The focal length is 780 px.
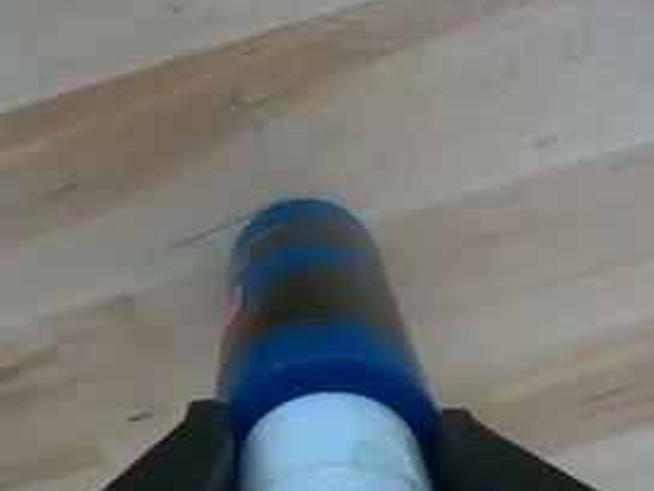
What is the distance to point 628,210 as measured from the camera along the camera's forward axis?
18.5 cm

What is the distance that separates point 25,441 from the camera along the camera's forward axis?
0.186 metres

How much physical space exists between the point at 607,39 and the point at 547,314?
63mm

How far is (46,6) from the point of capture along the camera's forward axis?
0.495 feet

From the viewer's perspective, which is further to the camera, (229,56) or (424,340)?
(424,340)

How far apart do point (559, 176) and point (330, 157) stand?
5.2 centimetres

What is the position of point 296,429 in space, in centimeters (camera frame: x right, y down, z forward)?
(-0.4, 2.3, 9.6)

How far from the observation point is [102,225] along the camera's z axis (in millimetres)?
168

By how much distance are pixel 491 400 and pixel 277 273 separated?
0.289 ft

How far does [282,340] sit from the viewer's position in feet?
0.367

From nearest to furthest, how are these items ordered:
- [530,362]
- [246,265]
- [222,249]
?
1. [246,265]
2. [222,249]
3. [530,362]

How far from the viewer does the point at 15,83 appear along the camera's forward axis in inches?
6.10

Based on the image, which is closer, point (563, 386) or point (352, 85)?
point (352, 85)

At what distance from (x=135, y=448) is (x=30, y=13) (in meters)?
0.105

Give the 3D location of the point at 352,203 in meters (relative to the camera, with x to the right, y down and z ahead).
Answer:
(0.005, -0.009, 0.175)

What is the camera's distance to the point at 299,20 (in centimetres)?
15.9

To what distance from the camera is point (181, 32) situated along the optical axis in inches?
6.16

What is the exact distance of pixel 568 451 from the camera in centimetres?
20.9

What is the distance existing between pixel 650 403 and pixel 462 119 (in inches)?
3.71

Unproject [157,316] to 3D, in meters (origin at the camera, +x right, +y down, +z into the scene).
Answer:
(-0.040, 0.017, 0.178)

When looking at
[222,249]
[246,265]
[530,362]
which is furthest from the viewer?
[530,362]

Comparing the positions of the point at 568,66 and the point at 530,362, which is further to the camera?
the point at 530,362

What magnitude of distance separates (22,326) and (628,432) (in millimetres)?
157
